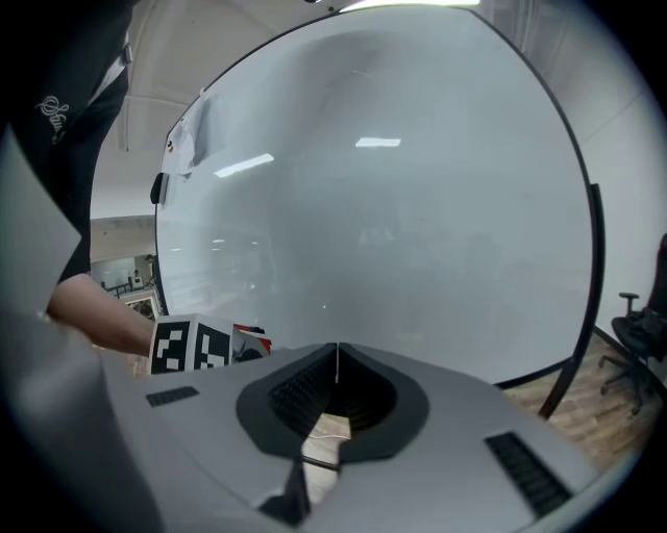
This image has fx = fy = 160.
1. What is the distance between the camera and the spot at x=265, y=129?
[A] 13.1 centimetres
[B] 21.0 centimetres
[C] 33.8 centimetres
[B] 21.0 centimetres
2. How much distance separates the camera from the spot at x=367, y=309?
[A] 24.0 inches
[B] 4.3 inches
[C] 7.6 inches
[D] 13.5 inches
[C] 7.6 inches
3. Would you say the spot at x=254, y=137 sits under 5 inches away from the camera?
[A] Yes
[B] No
[B] No
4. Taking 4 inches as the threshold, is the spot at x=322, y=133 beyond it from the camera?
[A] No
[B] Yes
[B] Yes
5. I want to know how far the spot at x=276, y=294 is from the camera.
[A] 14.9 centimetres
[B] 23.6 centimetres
[B] 23.6 centimetres
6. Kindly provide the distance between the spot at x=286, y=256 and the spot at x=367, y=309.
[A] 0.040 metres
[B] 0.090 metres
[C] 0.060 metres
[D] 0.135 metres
[D] 0.135 metres
